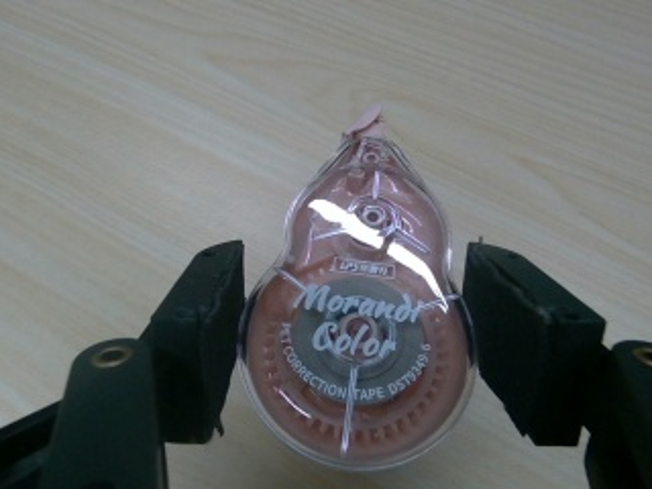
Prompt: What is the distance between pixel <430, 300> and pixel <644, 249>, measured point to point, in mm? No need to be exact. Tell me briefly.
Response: approx 154 millimeters

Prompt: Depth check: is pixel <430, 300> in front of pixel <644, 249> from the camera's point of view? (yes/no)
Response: Yes

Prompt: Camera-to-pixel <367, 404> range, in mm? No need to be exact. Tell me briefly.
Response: 77 millimeters or so.

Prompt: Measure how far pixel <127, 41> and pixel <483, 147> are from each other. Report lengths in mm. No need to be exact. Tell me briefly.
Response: Estimated: 187 millimeters.

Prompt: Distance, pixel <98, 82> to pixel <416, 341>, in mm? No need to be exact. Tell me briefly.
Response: About 203 millimeters, straight-line.

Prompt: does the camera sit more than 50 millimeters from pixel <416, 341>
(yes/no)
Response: Yes

